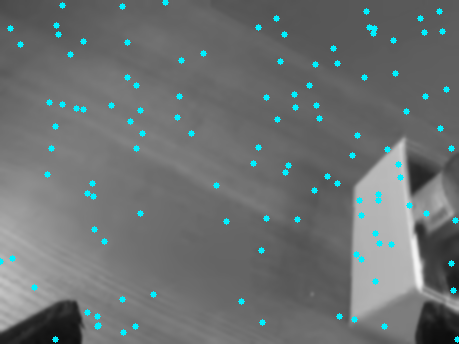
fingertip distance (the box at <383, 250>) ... 27 centimetres
